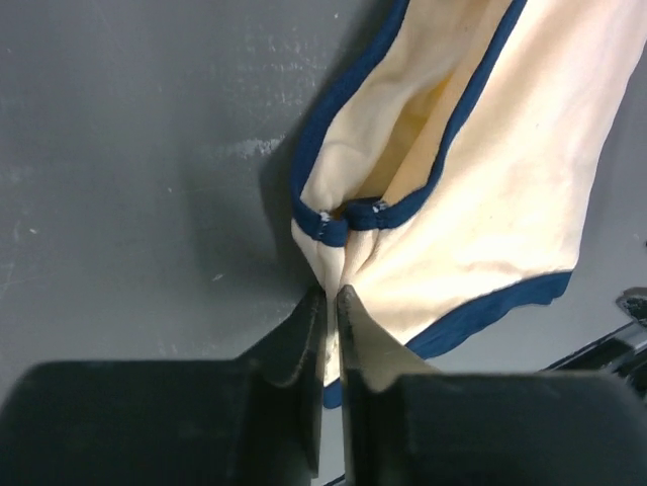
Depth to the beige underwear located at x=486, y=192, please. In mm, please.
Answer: around 169 mm
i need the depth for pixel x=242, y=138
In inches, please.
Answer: around 4.5 in
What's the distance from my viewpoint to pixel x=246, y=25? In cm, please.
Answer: around 10.2 cm
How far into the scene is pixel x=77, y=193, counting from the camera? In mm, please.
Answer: around 100 mm
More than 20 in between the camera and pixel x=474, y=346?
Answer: no
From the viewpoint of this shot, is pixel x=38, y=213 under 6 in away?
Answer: yes
